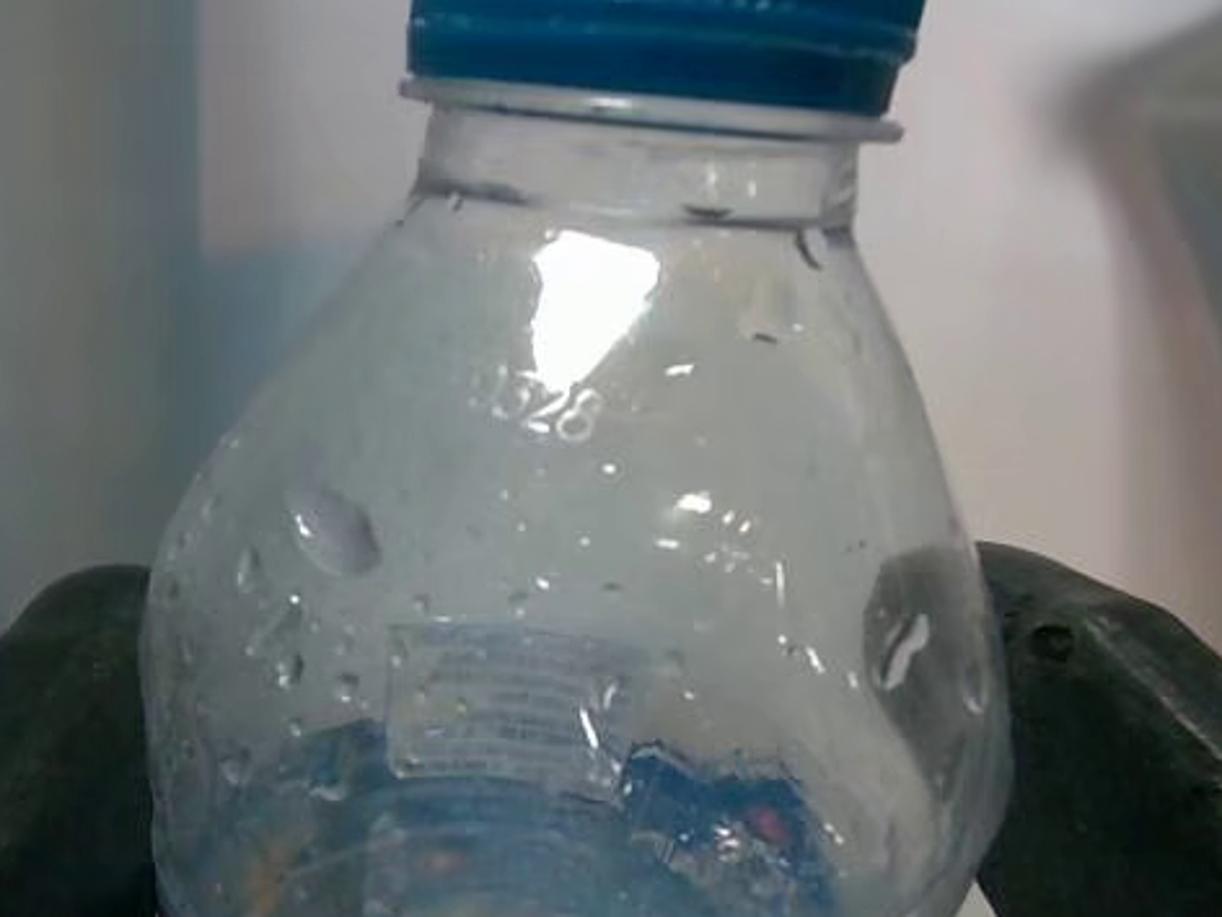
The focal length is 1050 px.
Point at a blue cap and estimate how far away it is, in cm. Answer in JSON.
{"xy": [739, 6], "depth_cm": 5.4}
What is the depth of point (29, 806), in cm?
6.1
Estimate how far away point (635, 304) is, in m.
0.065
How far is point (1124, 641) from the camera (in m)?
0.071
